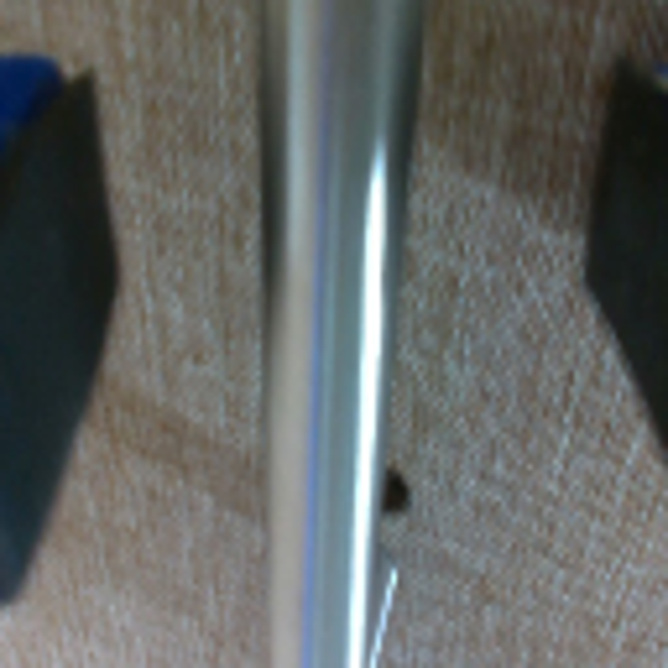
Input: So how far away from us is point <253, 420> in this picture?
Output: 9.9 centimeters
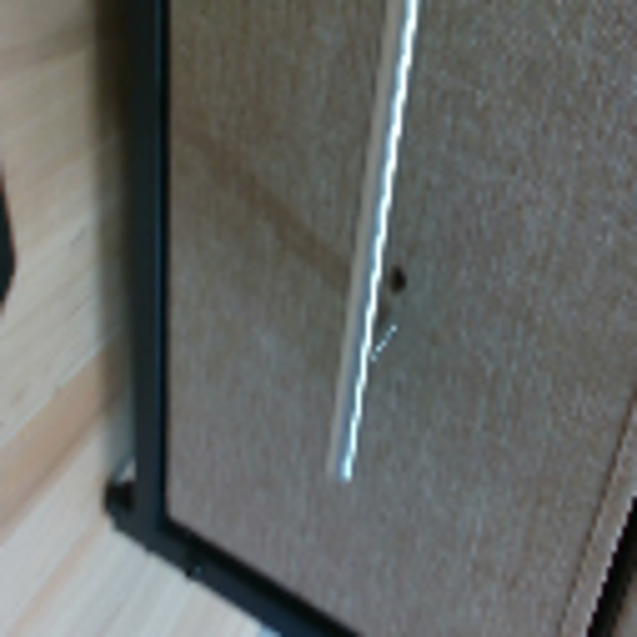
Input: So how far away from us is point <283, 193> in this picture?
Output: 23.5 centimeters
